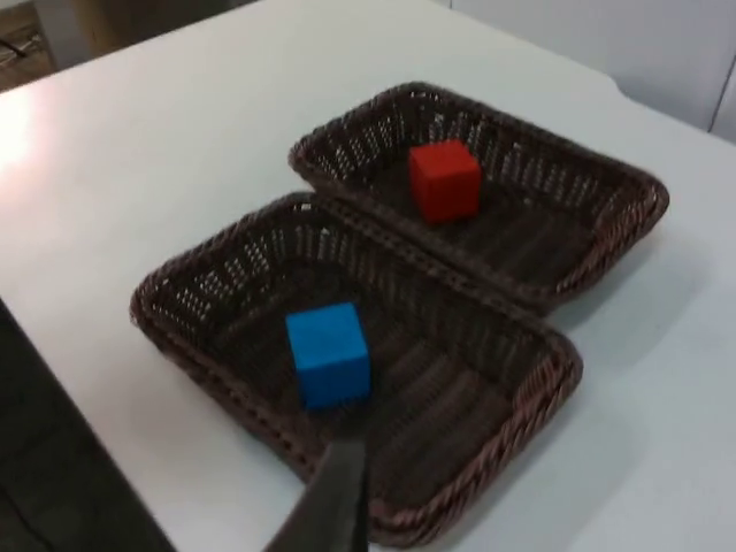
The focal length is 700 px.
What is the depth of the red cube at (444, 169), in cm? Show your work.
Real size: about 6.8 cm
Edges: (440, 142), (453, 218)
Size in the image = sqrt((453 - 440)^2 + (218 - 142)^2) = 77 px
Distance from the camera = focal length * real size / size in the image = 700 * 6.8 / 77 = 61.8 cm
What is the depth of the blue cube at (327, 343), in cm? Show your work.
Real size: about 6.7 cm
Edges: (320, 309), (341, 402)
Size in the image = sqrt((341 - 320)^2 + (402 - 309)^2) = 95 px
Distance from the camera = focal length * real size / size in the image = 700 * 6.7 / 95 = 49.4 cm
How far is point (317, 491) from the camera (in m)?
0.092
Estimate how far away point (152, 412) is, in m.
0.509
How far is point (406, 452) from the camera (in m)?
0.467
